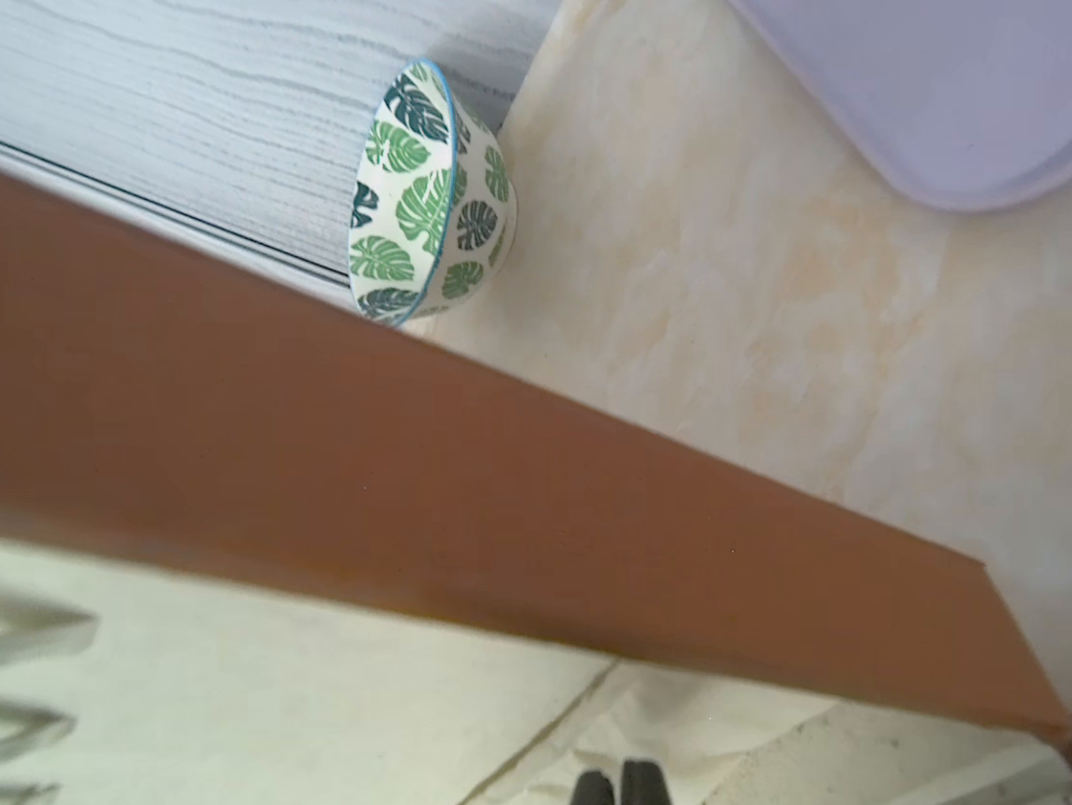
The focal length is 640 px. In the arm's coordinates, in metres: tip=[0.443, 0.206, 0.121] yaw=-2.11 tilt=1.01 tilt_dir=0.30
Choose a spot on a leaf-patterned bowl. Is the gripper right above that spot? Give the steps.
Leaf-patterned bowl: at (420, 203)
Spot straight below the gripper: (932, 670)
Offset right in the picture ≈ -0.247 m
Offset up in the picture ≈ 0.193 m
Picture right, in the arm's axes = (cos(yaw), sin(yaw)) = (cos(-2.11), sin(-2.11)) = (-0.513, -0.858)
Picture up, in the arm's axes = (-sin(yaw), cos(yaw)) = (0.858, -0.513)
Move = offset right × picture right + offset up × picture up = -0.247 × (-0.513, -0.858) + 0.193 × (0.858, -0.513) = (0.292, 0.113) m
New position = tip + move = (0.443, 0.206) + (0.292, 0.113) = (0.735, 0.319) m
Distance to move = √(0.292² + 0.113²) = 0.313 m
Lined up (within 0.02 m)? 0.313 ≥ 0.02, so no
